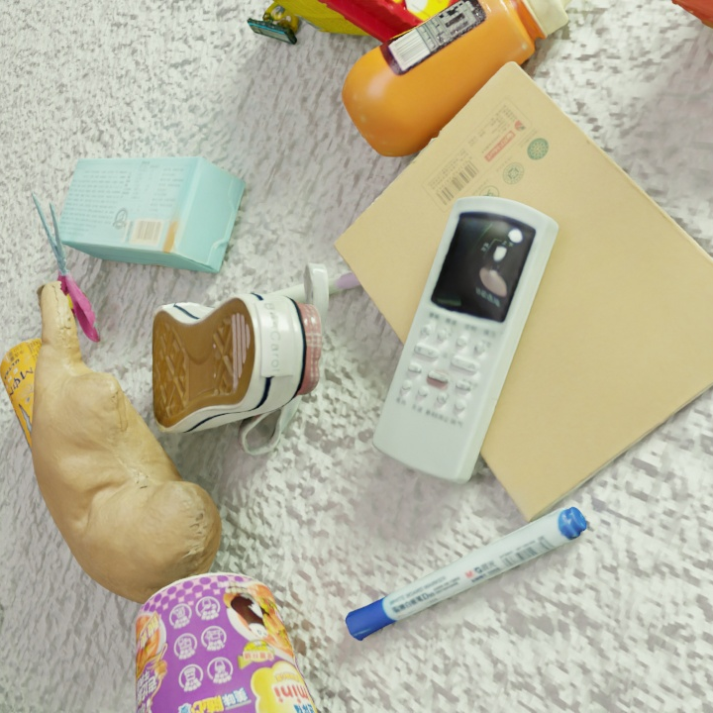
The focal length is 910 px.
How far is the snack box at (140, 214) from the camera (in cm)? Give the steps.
Opposite edges: (65, 197), (236, 218)
Actual size parallel to the image plane ≈ 13.7 cm
Size in the image = √((236 − 65)² + (218 − 197)²) = 172 px
Distance from the camera = focal length × actual size / size in the image = 910 × 13.7 / 172 = 72.5 cm
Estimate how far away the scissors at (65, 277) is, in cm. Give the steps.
Opposite edges: (35, 196), (91, 341)
Actual size parallel to the image plane ≈ 13.1 cm
Size in the image = √((91 − 35)² + (341 − 196)²) = 155 px
Distance from the camera = focal length × actual size / size in the image = 910 × 13.1 / 155 = 76.9 cm
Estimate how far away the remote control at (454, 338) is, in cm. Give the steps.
Opposite edges: (512, 201), (416, 470)
Actual size parallel to the image plane ≈ 15.1 cm
Size in the image = √((512 − 416)² + (470 − 201)²) = 286 px
Distance from the camera = focal length × actual size / size in the image = 910 × 15.1 / 286 = 48.0 cm
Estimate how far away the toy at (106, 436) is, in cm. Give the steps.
Opposite edges: (38, 298), (218, 550)
Actual size parallel to the image plane ≈ 20.7 cm
Size in the image = √((218 − 38)² + (550 − 298)²) = 310 px
Distance from the camera = focal length × actual size / size in the image = 910 × 20.7 / 310 = 60.8 cm
